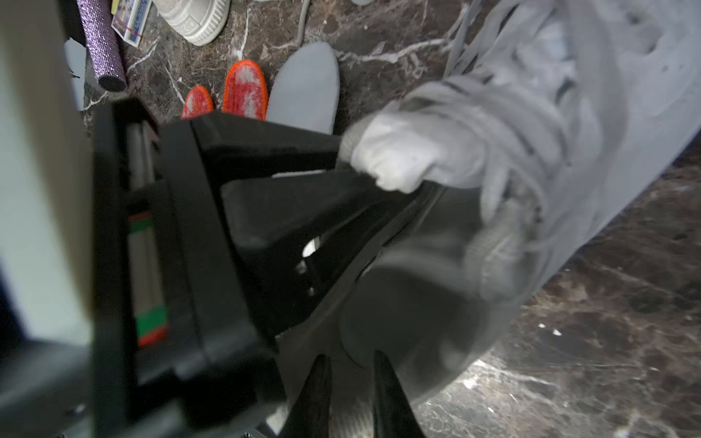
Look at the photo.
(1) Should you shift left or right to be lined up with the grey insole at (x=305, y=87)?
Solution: The grey insole at (x=305, y=87) is positioned to the gripper's left.
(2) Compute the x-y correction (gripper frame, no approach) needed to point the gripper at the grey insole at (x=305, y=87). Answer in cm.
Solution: To line the gripper up with the grey insole at (x=305, y=87) in its own frame, it should move 4cm left and 9cm up.
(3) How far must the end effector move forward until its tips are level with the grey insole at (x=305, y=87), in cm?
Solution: Projected onto the approach axis, the distance from the fingertips to the grey insole at (x=305, y=87) comes to 20cm.
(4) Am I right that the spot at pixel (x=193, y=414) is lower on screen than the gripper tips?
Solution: Yes.
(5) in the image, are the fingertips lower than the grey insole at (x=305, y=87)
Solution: Yes.
